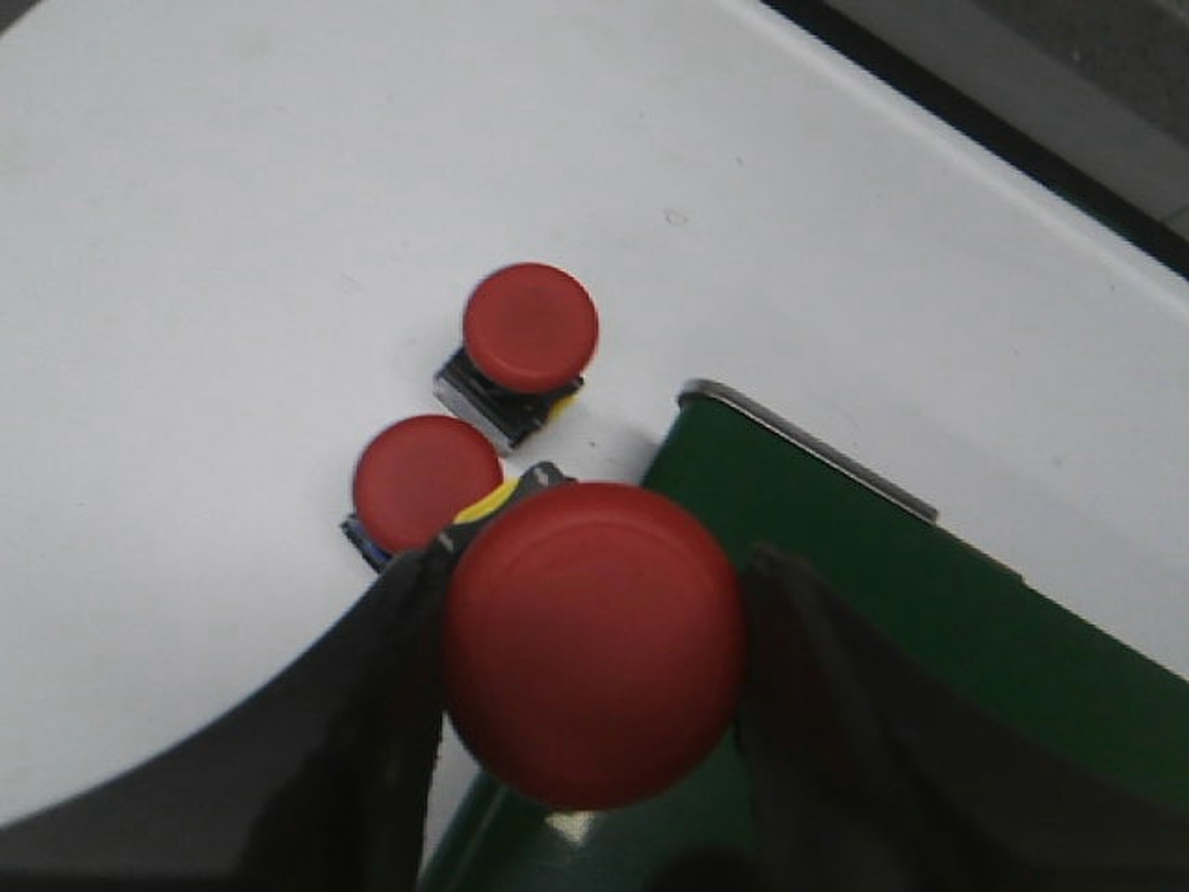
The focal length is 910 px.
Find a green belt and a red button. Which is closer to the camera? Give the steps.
Green belt: at (933, 606), depth ≈ 25.8 cm
Red button: at (591, 642), depth ≈ 11.1 cm
Compare the depths: 11.1 < 25.8
Closer: red button
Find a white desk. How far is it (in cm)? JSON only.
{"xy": [225, 244], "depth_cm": 31.4}
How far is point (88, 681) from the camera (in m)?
0.267
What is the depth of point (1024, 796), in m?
0.068
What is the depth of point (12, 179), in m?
0.304
